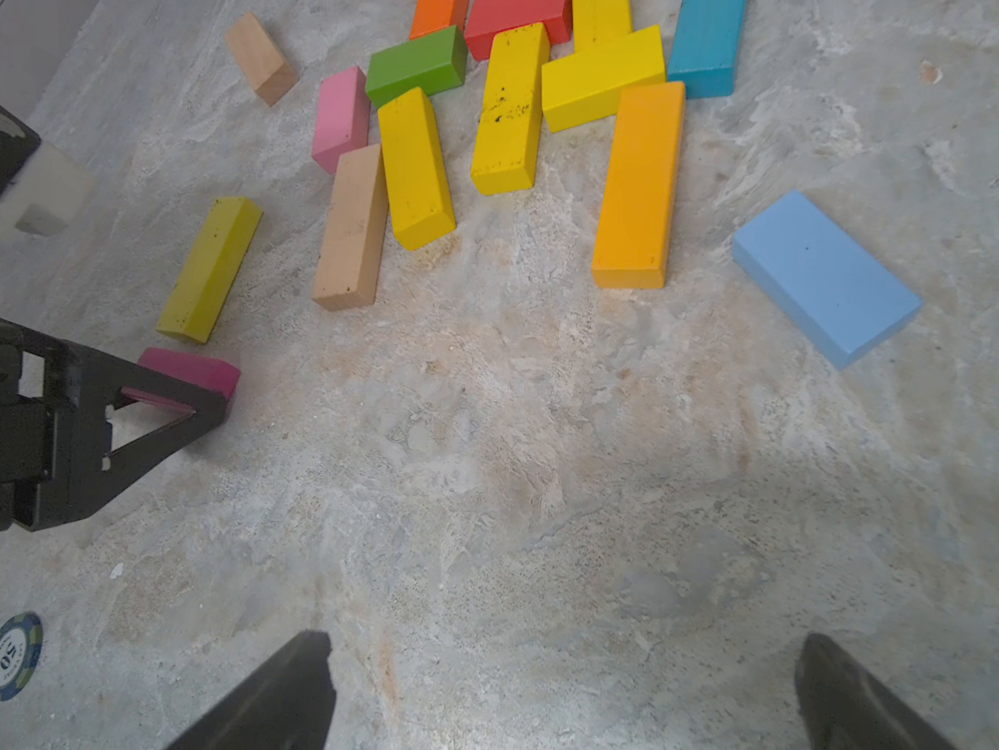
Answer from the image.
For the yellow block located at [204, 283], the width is 3.4 centimetres.
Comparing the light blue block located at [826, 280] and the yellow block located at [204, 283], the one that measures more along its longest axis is the yellow block.
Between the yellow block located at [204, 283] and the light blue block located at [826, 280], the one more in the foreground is the light blue block.
